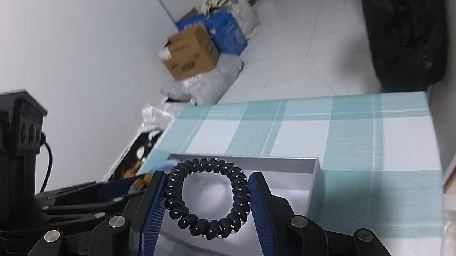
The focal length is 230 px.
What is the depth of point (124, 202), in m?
0.14
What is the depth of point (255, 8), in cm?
203.7
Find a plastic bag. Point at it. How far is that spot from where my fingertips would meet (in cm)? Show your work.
Where the fingertips would meet: pixel (211, 181), depth ≈ 12.9 cm
Plastic bag: pixel (204, 89), depth ≈ 115.1 cm
Ahead = object depth - fingertip depth = 115.1 - 12.9 = 102.2 cm
Right of the fingertips ≈ -2.8 cm
Down from the fingertips ≈ -18.1 cm
Distance = √(ahead² + right² + down²) = √(102.2² + (-2.8)² + (-18.1)²) = 103.8 cm
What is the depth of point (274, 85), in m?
1.08
